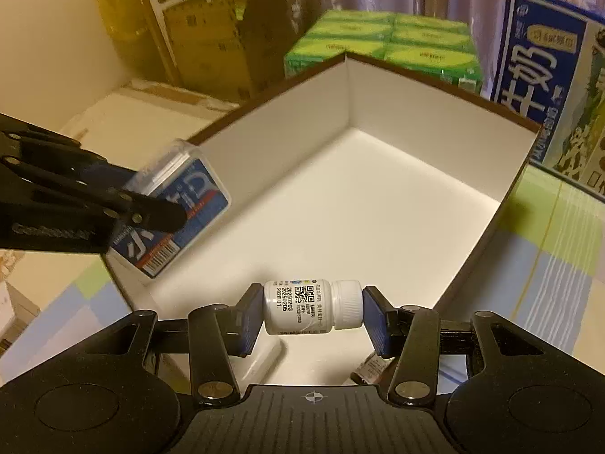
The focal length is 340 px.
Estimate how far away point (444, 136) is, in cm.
35.6
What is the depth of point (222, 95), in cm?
117.8
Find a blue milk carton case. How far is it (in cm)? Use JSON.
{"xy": [575, 68], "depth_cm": 26.4}
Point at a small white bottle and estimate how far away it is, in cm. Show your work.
Location: (313, 306)
Edge pixels: (312, 279), (314, 333)
Size in the image = √((314 - 312)² + (333 - 279)²) = 54 px
True size ≈ 2.2 cm
Depth = focal length × true size / size in the image = 340 × 2.2 / 54 = 13.9 cm
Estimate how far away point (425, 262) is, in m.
0.316
